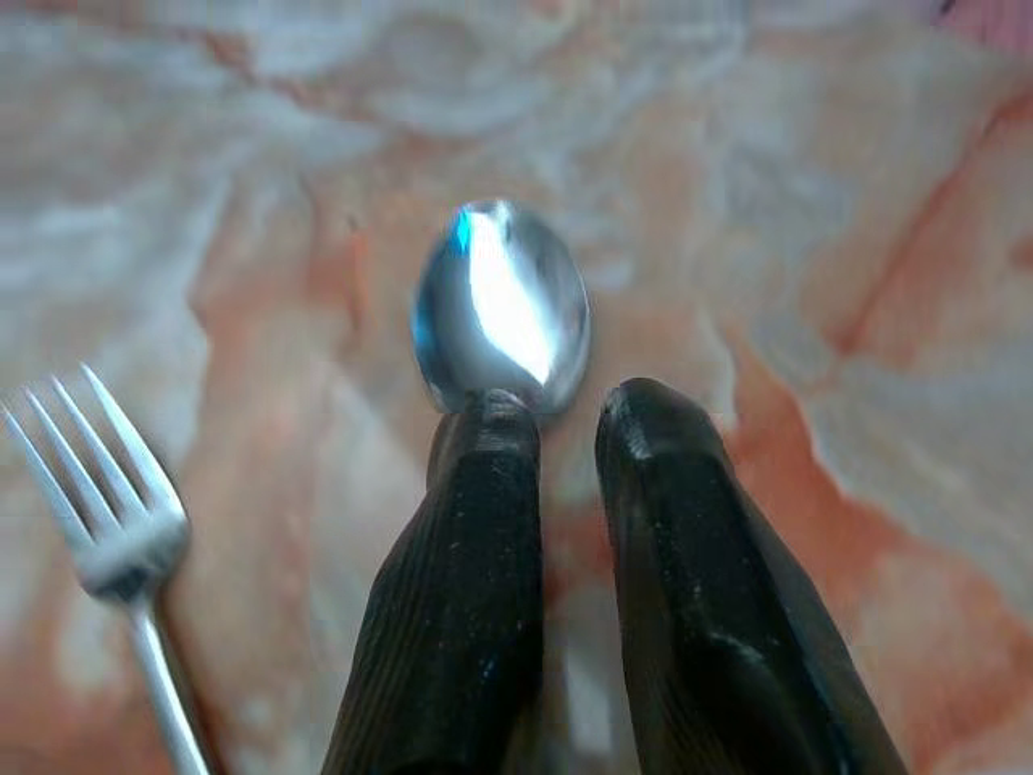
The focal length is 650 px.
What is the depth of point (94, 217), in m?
0.213
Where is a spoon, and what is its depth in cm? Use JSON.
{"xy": [502, 304], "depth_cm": 14.9}
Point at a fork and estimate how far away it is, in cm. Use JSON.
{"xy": [113, 515], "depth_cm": 14.3}
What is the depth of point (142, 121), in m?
0.245
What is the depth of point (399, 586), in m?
0.062
